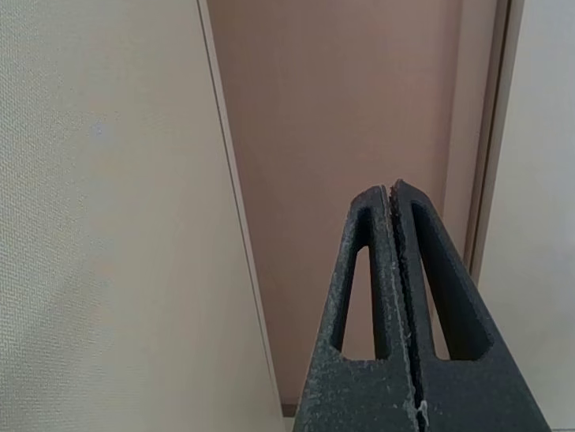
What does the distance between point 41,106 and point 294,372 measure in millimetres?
709

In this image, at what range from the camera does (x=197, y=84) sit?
1.498ft

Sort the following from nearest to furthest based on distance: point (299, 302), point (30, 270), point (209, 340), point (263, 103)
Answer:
point (30, 270), point (209, 340), point (263, 103), point (299, 302)

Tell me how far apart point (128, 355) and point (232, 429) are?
25.0cm

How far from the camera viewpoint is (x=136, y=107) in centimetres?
33.5

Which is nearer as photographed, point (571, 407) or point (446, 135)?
point (446, 135)

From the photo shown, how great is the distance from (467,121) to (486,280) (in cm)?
21.3

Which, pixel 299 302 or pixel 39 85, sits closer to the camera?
pixel 39 85

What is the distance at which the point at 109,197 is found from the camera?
0.30 m

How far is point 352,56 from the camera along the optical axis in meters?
0.55

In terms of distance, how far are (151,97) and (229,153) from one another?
0.19m

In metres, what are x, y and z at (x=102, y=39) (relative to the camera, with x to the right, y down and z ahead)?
(-0.102, -0.098, 0.298)

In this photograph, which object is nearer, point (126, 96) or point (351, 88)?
point (126, 96)

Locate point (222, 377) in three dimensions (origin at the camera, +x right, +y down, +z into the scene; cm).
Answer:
(-6.1, 15.5, 49.7)

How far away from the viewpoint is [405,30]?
52.7 cm

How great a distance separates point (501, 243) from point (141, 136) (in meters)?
0.45

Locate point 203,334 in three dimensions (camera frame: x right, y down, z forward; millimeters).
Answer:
(-71, 102, 449)

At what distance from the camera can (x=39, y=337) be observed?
0.24 meters

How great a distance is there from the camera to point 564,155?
1.735 ft

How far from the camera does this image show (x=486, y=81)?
538 millimetres

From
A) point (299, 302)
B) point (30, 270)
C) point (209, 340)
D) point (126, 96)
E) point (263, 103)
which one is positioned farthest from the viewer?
point (299, 302)

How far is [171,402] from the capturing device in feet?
1.24

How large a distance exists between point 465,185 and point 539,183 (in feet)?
0.28
